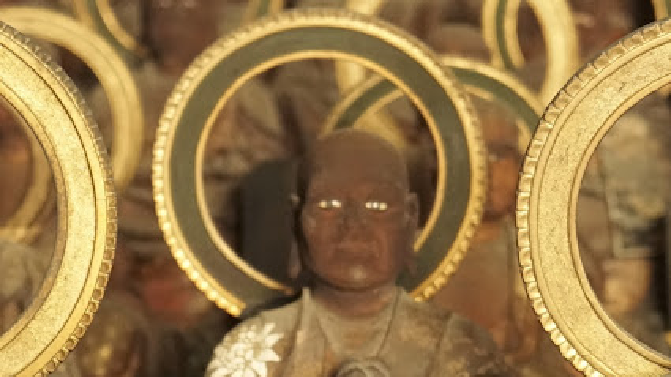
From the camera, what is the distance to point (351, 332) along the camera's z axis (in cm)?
823

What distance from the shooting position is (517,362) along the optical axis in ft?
30.5

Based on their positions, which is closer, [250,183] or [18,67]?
[18,67]

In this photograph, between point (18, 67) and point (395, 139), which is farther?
point (395, 139)

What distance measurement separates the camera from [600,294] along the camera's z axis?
948cm

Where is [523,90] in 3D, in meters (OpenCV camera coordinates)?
(0.61, -0.32, 9.31)

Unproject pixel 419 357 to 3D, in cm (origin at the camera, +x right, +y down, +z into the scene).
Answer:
(24, 48, 815)

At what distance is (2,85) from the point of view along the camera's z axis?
7.39 meters

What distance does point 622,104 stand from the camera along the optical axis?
288 inches

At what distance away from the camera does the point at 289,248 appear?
29.2ft

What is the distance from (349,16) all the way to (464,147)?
0.52m

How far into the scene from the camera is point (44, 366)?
23.9 ft

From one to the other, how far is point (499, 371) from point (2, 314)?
1605mm

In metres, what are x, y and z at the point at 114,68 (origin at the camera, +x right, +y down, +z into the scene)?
(-0.73, -0.40, 9.60)

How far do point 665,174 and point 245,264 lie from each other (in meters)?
2.10

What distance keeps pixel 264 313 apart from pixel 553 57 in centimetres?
200

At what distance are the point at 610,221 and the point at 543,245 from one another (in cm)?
254

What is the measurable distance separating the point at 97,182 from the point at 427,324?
1.28 meters

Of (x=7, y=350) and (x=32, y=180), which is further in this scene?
(x=32, y=180)

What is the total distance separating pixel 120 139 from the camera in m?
9.55

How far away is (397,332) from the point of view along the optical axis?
8.21 meters
